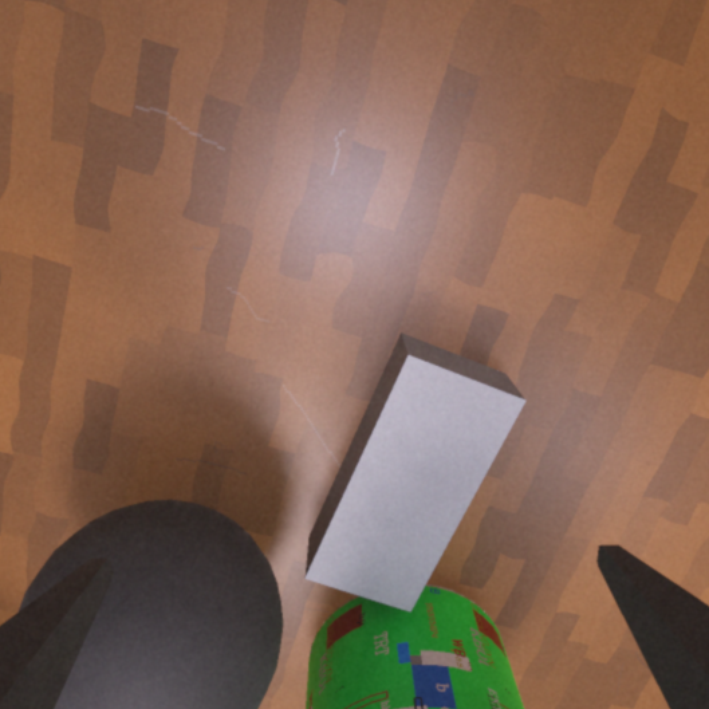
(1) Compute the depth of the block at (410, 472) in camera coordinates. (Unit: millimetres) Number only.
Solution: 154
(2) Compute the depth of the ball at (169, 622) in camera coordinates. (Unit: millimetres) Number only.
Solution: 125
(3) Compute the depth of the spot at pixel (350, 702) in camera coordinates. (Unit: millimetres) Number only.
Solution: 151
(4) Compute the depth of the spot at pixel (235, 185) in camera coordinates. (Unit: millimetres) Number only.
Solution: 148
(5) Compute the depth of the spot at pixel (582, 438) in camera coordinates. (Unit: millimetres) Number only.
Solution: 174
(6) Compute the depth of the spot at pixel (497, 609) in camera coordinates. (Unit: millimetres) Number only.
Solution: 194
